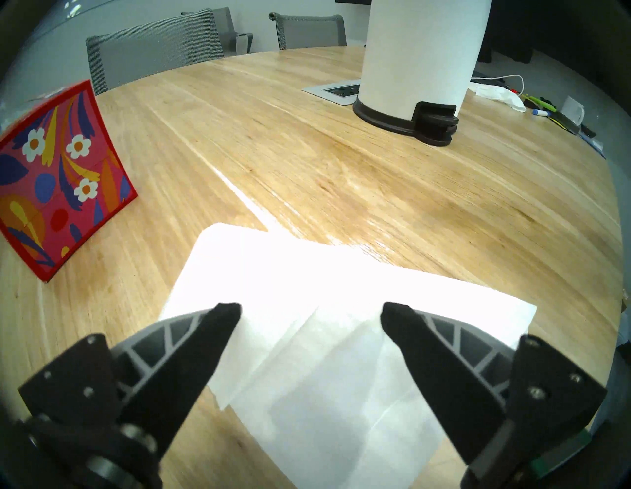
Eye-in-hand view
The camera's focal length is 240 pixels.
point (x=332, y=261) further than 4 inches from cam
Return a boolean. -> True
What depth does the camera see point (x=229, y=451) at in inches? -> 4.0 inches
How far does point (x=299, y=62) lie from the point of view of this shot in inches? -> 26.5 inches
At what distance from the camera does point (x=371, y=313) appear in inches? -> 6.0 inches
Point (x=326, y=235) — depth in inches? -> 7.9 inches
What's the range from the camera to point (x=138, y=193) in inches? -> 8.9 inches
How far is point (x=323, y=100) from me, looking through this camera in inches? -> 16.8 inches
